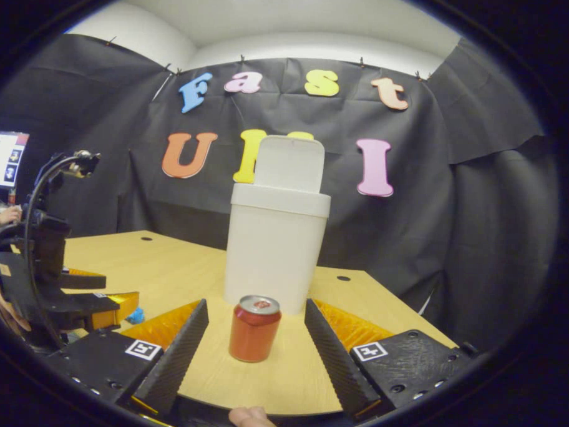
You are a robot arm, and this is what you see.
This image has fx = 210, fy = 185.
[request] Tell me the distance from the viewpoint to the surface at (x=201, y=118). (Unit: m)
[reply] about 0.924 metres
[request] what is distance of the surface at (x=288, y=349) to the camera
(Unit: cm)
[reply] about 25.9 centimetres
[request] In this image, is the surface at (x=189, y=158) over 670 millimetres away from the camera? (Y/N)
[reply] Y
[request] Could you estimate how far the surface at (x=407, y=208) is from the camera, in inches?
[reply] about 30.8 inches
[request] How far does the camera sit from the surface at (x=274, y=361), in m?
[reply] about 0.222 metres
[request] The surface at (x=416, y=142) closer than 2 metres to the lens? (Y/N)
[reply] Y
